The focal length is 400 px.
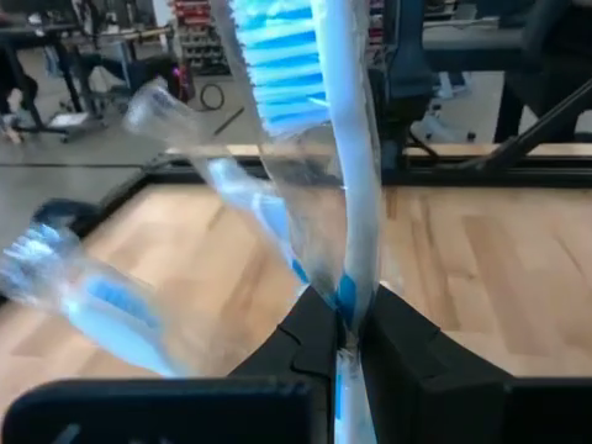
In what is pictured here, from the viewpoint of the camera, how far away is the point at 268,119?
3.78 inches

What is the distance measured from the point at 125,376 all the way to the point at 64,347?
75 mm

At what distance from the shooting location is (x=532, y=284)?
36.4cm

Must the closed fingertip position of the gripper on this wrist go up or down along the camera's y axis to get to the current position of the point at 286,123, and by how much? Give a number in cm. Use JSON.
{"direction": "up", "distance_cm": 4.3}

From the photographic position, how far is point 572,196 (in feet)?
1.657

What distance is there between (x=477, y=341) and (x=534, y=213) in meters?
0.244

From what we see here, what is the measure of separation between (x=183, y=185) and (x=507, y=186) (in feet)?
1.576

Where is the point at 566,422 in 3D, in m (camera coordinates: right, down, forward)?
(0.025, 0.018, 0.035)

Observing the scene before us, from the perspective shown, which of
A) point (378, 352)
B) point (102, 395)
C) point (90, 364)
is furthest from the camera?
point (90, 364)

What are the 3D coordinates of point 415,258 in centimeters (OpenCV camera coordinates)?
(12.6, 3.9, 41.8)

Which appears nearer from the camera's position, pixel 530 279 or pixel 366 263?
pixel 366 263

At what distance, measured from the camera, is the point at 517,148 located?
1.737ft

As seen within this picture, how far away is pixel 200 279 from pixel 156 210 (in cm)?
19.2

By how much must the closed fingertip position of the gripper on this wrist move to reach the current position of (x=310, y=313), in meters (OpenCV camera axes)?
(-0.011, -0.001, -0.027)

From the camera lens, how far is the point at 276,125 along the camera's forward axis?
0.096 meters

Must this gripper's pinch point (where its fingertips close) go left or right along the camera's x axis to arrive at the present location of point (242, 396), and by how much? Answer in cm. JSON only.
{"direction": "left", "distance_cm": 1.9}

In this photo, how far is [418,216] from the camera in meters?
0.494

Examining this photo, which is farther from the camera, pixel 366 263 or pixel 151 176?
pixel 151 176

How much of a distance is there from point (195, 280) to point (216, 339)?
0.095m

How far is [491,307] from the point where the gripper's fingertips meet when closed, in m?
0.286

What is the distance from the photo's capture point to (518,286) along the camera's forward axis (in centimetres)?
36.3

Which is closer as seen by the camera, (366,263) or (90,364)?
(366,263)

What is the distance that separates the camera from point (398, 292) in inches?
14.62

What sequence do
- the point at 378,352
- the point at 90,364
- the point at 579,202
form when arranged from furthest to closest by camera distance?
the point at 579,202 > the point at 90,364 > the point at 378,352

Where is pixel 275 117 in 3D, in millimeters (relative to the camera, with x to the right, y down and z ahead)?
(-5, -25, 95)

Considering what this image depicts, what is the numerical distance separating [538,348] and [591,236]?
0.205 meters

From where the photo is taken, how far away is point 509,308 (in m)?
0.339
